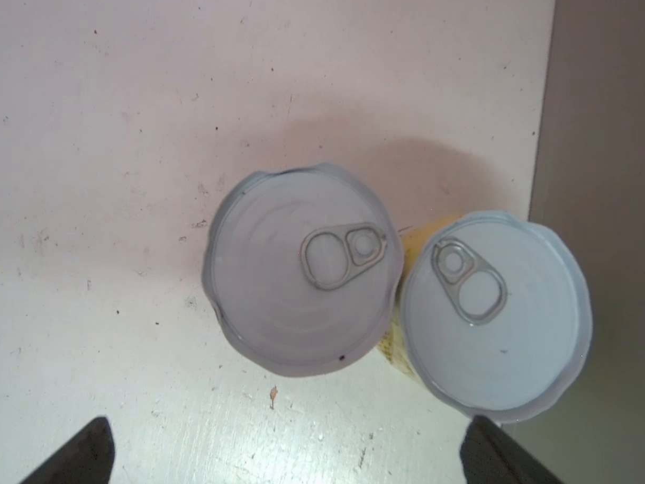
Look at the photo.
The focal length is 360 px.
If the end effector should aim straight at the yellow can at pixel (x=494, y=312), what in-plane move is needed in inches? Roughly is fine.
right: 3, up: 0

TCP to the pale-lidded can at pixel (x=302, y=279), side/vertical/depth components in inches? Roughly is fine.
right: 0, up: 1, forward: 2

